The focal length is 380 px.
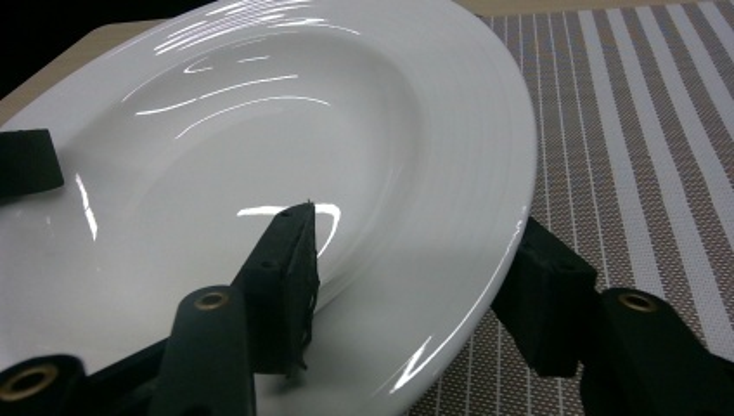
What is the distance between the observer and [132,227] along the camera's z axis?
0.145 meters

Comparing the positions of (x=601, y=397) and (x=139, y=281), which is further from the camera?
(x=139, y=281)

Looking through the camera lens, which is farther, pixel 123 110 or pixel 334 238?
pixel 123 110

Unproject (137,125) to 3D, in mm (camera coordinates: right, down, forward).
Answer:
(-105, -38, 172)

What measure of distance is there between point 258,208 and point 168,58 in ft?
0.326

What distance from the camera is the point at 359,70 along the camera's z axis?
0.145 metres

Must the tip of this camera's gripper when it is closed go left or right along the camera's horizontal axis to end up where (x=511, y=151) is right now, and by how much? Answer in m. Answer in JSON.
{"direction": "right", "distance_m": 0.024}

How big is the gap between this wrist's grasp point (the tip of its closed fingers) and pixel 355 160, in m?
0.034

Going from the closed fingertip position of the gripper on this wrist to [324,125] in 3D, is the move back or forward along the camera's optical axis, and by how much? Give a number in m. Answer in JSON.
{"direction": "forward", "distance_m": 0.042}

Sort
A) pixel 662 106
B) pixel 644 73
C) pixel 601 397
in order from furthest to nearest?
1. pixel 644 73
2. pixel 662 106
3. pixel 601 397

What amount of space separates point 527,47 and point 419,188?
1.006 feet

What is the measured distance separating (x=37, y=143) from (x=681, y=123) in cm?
34.2

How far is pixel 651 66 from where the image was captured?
285mm

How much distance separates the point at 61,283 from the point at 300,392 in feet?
0.332

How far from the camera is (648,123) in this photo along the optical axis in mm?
250

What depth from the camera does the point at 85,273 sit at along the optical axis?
126 mm

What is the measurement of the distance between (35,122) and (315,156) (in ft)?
0.420

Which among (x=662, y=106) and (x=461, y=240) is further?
(x=662, y=106)

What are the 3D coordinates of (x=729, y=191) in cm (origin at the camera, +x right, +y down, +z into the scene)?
(20.2, -0.9, 20.9)

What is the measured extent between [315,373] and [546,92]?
0.950ft

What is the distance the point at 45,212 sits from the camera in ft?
0.456

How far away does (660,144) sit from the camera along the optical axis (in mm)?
237

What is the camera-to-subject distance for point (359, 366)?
0.069 metres

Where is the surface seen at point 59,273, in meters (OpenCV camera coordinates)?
(-0.102, 0.022, 0.124)

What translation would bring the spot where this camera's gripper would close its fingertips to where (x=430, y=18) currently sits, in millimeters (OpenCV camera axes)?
(14, -73, 19)

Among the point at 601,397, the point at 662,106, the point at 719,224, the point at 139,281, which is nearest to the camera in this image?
the point at 601,397

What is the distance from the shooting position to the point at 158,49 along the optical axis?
0.181 metres
